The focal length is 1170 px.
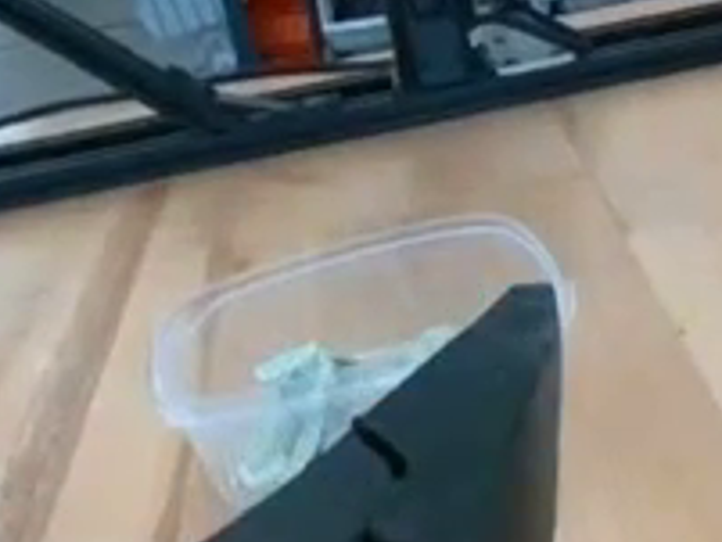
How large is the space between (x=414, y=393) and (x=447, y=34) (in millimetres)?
639

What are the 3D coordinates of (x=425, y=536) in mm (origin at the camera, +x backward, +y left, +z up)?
(-63, -4, -14)

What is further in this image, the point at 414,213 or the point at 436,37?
the point at 436,37

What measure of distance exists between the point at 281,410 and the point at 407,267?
16.6cm

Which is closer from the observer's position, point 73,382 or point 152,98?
point 73,382

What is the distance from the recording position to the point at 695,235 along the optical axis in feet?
1.660

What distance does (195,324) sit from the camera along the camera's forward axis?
1.763ft

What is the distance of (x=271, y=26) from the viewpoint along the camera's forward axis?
2.595 m

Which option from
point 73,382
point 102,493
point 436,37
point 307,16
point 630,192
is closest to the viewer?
point 102,493

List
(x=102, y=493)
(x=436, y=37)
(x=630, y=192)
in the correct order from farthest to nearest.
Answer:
1. (x=436, y=37)
2. (x=630, y=192)
3. (x=102, y=493)

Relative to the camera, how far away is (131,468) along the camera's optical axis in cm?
44.8

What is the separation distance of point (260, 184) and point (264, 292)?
0.140m

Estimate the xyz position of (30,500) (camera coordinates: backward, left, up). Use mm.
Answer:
(-446, 114, -79)

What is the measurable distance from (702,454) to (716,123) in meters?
0.289

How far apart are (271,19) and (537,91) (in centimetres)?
196.1

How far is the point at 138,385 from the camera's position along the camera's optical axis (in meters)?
0.502

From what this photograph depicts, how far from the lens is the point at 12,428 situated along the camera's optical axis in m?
0.496

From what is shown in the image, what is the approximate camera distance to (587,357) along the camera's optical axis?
44.2 centimetres

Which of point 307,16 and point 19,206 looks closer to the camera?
point 19,206

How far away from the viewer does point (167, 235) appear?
0.642 meters

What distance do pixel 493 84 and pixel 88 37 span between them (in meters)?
0.241

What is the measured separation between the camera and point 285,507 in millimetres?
68

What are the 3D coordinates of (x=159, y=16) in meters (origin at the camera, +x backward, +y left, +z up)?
(-2.738, 0.457, 0.595)
